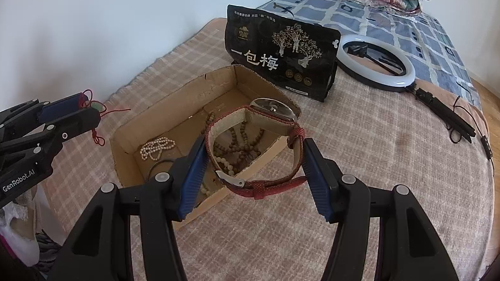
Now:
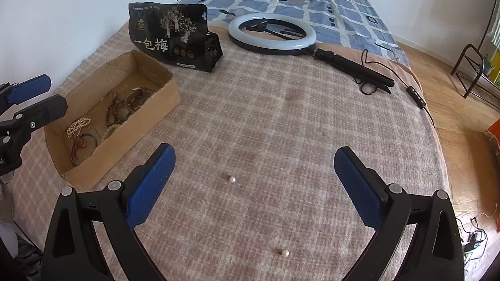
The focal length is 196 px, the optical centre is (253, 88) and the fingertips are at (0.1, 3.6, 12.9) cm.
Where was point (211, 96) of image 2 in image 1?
[330, 134]
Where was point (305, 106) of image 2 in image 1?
[412, 154]
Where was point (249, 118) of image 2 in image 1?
[368, 164]
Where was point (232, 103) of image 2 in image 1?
[351, 145]
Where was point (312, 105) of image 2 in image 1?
[417, 152]
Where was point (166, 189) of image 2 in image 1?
[283, 239]
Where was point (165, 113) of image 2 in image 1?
[281, 150]
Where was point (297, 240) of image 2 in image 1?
out of view
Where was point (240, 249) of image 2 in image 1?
out of view
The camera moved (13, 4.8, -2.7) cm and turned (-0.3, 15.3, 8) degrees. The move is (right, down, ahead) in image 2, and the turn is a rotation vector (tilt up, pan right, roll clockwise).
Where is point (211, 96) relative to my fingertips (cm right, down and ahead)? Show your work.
Same point in image 1: (330, 134)
Lens distortion: too large to triangulate
Estimated depth ≈ 35.7 cm
Right of the camera = (x − centre x) × depth ÷ focal length = (211 − 253) × 35.7 ÷ 196 = -7.7 cm
Down from the camera = (y − centre y) × depth ÷ focal length = (96 − 88) × 35.7 ÷ 196 = 1.5 cm
Offset = (right, down, depth) − fingertips = (-7.7, 1.5, 35.7) − (0.1, 3.6, 12.9) = (-7.8, -2.1, 22.8) cm
Between the fingers? no
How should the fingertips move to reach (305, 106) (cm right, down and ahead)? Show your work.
Same point in image 1: (412, 154)
Lens distortion: too large to triangulate
Estimated depth ≈ 34.8 cm
Right of the camera ≈ 9.5 cm
Down from the camera ≈ 3.4 cm
Offset = (right, down, depth) − fingertips = (9.5, 3.4, 34.8) − (0.1, 3.6, 12.9) = (9.4, -0.2, 21.9) cm
Between the fingers? no
